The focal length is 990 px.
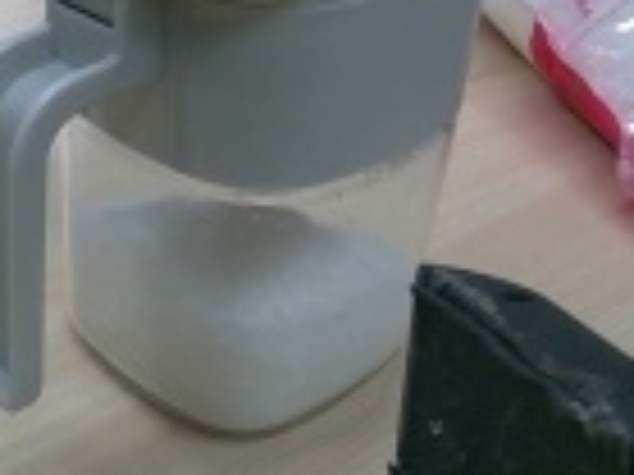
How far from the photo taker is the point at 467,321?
0.096 m

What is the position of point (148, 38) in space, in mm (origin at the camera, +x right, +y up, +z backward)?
(-29, 34, -169)

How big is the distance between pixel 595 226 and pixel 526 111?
0.236ft

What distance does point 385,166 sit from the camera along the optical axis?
0.195 m

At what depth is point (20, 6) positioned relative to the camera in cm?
42.0

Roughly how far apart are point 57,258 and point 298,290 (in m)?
0.087

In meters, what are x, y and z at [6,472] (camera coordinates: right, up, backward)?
(-0.066, -0.051, -0.204)

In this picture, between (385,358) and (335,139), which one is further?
(385,358)

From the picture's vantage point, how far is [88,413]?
222mm

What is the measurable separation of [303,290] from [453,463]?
112 mm

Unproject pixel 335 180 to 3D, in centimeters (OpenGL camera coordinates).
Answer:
(0.2, 1.0, -18.8)

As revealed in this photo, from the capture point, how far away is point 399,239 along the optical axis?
8.72 inches

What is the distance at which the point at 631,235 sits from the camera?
12.40 inches

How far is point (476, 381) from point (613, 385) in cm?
1.3

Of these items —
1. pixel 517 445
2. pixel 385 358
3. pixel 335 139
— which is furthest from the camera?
pixel 385 358

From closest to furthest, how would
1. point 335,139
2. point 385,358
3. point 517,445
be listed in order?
point 517,445, point 335,139, point 385,358

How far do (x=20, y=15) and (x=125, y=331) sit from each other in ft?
0.782

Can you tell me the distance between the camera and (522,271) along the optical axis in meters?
0.294

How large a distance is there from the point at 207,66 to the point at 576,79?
20.4 cm

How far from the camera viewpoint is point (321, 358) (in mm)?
218

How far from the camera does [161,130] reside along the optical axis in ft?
0.596
